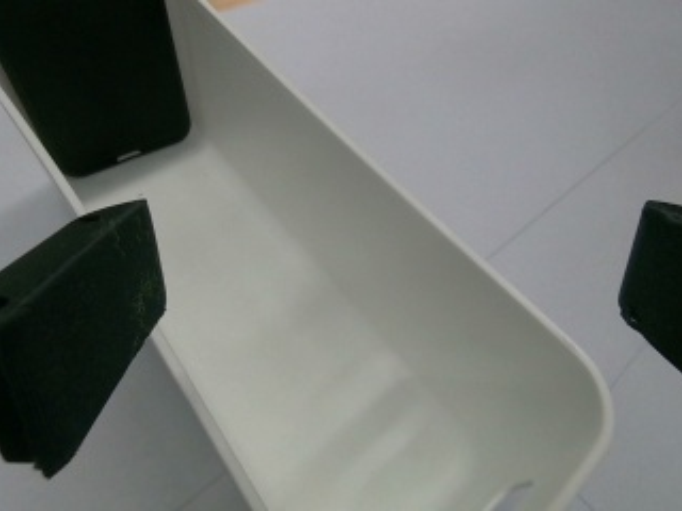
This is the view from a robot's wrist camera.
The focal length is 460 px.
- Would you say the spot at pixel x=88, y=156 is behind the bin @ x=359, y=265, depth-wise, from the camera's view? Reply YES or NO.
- YES
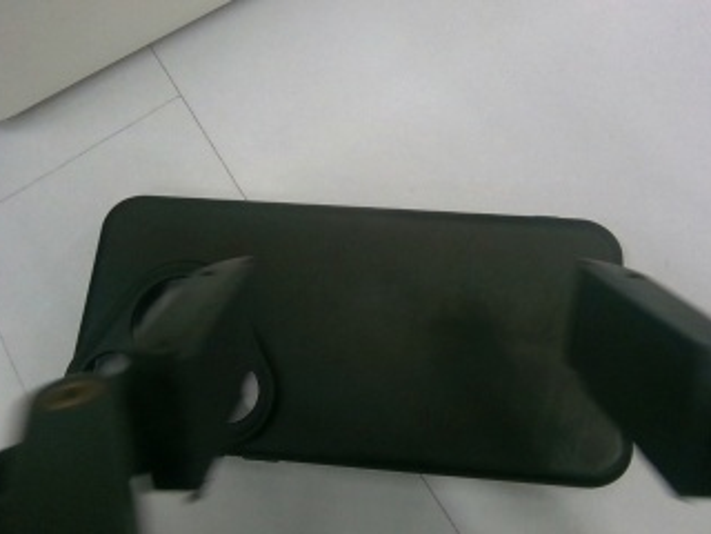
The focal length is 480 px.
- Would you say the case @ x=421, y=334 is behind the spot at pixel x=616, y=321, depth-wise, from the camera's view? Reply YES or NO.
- YES
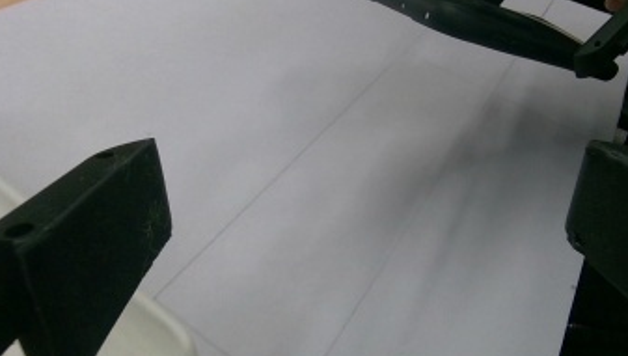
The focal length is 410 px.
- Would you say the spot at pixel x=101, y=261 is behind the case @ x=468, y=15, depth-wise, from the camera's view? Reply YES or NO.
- NO
